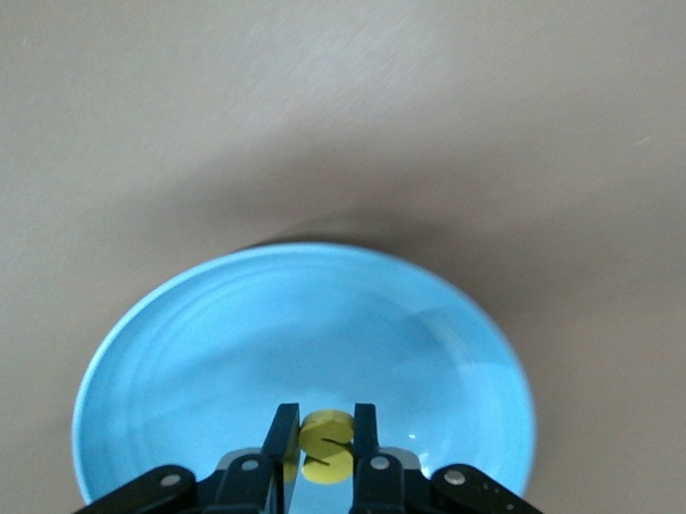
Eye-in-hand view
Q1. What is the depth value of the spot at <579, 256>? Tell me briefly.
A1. 19.6 cm or so.

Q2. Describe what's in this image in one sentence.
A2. A black two-finger gripper holds a small yellow object over a round blue plate on a plain grey-beige surface.

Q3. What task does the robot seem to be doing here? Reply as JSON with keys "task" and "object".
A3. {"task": "placing on or picking up from a blue plate", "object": "small yellow item"}

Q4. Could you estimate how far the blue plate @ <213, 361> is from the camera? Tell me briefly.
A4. Approximately 19.9 cm.

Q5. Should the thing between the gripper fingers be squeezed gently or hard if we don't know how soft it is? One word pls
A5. Gently

